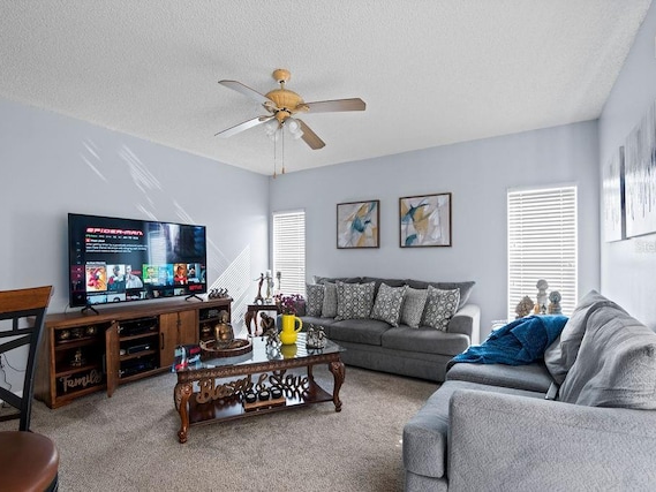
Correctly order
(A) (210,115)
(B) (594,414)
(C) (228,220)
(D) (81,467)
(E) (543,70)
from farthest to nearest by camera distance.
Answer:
(C) (228,220)
(A) (210,115)
(E) (543,70)
(D) (81,467)
(B) (594,414)

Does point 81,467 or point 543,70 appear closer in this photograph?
point 81,467

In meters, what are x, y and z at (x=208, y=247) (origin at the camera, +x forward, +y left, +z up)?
(4.92, 1.64, -0.02)

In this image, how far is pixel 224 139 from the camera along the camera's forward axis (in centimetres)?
423

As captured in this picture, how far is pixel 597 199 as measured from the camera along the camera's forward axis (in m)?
3.54

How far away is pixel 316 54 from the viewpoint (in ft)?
8.04

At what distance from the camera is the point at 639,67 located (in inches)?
83.9

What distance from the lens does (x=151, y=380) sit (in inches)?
144

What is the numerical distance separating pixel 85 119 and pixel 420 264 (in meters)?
4.01

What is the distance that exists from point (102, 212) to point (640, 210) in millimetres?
4576

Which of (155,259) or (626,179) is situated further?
(155,259)

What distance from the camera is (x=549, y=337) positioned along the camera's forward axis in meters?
2.54

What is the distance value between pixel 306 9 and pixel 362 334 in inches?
116

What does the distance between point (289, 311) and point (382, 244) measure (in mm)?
1894

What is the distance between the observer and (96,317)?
10.7ft

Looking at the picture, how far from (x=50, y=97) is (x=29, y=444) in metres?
3.07

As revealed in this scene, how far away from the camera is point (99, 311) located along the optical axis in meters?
3.57

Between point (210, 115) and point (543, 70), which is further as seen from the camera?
point (210, 115)

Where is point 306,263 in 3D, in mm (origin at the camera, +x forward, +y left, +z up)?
(5570, 338, -269)

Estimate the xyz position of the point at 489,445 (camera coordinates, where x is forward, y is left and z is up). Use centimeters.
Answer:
(140, -64, -79)

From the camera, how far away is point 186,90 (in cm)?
298

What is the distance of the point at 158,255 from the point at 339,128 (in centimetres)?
247

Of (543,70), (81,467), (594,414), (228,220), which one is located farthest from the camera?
(228,220)
